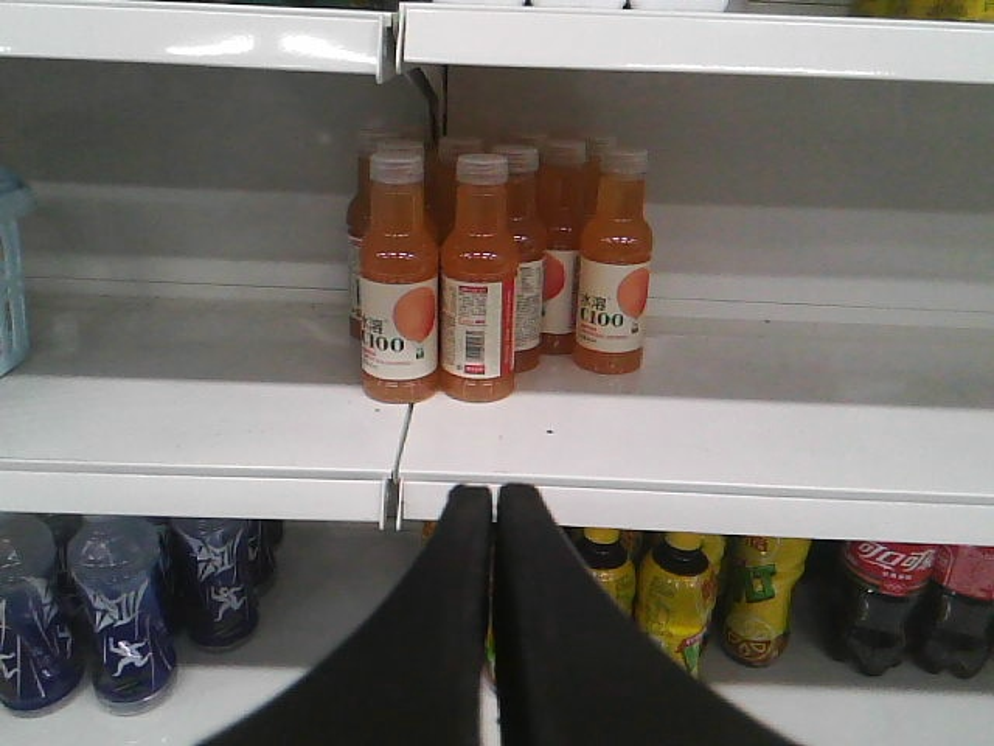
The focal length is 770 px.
Going 60 cm along the direction the fingers point: short of the white shelving at pixel x=59, y=30 still? Answer: Nope
What planar nudge makes the fingers point straight at the white shelving at pixel x=59, y=30? Answer: 22.9 cm to the left, 8.1 cm up
